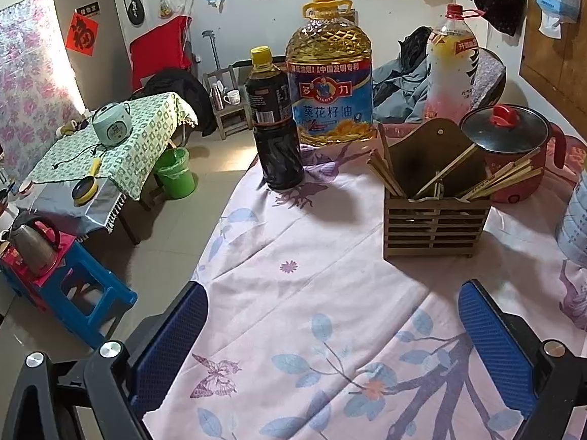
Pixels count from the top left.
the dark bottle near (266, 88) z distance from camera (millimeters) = 480
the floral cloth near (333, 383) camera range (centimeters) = 32.2
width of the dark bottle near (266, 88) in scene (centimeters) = 6.9
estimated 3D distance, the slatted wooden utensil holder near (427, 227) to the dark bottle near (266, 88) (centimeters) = 33.0
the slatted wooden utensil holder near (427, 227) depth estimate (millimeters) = 416
